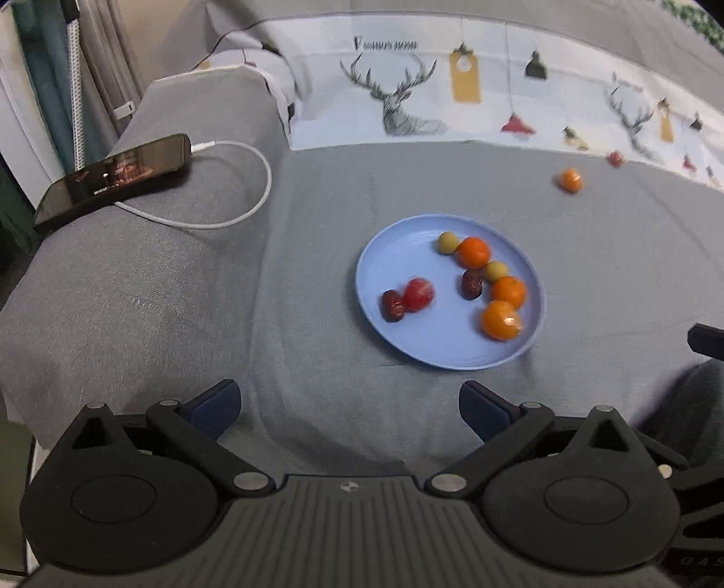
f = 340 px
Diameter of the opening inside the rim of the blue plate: 18.2 centimeters
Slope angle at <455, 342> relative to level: 0 degrees
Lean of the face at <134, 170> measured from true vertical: 82 degrees
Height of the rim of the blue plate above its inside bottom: 2.0 centimeters
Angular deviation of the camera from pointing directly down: 36 degrees
